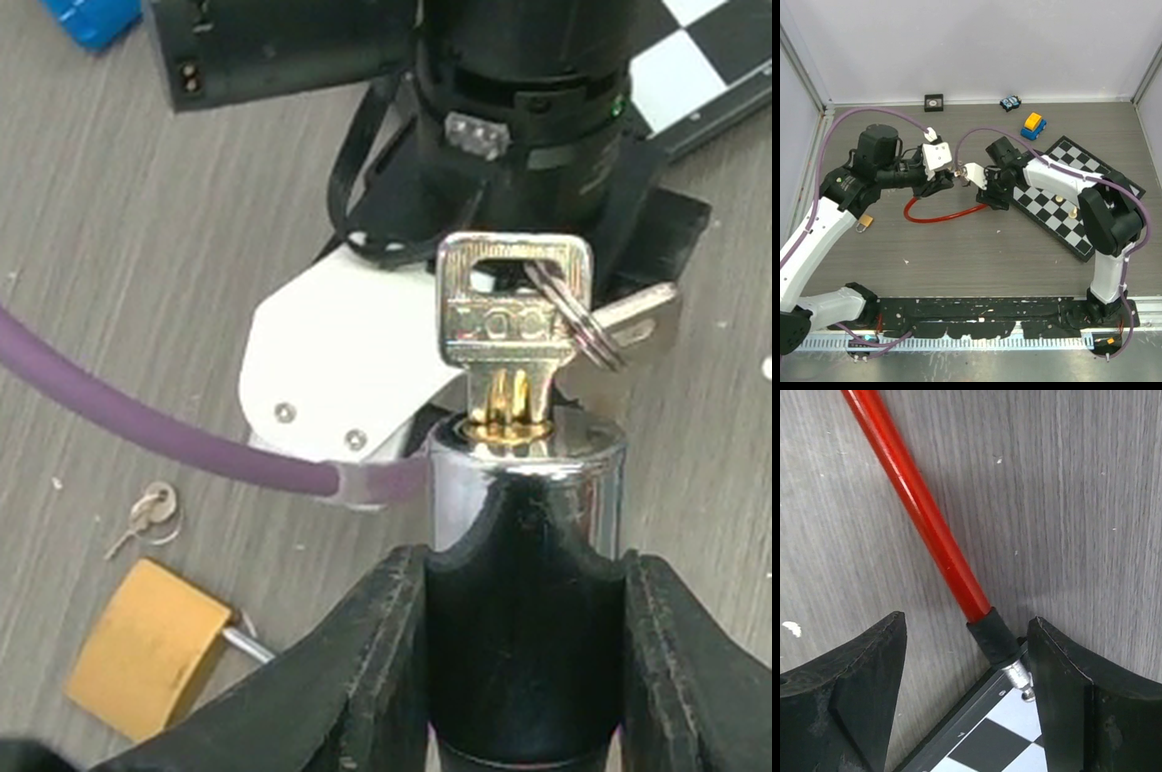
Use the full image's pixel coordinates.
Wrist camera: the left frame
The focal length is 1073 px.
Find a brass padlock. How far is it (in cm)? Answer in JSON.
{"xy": [151, 649], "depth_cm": 44.0}
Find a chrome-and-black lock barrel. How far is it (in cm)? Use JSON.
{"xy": [527, 493], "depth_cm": 11.9}
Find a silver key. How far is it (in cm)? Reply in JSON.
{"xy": [508, 310], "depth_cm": 12.3}
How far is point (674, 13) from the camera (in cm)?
45.7
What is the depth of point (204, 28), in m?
0.218
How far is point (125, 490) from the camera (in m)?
0.480
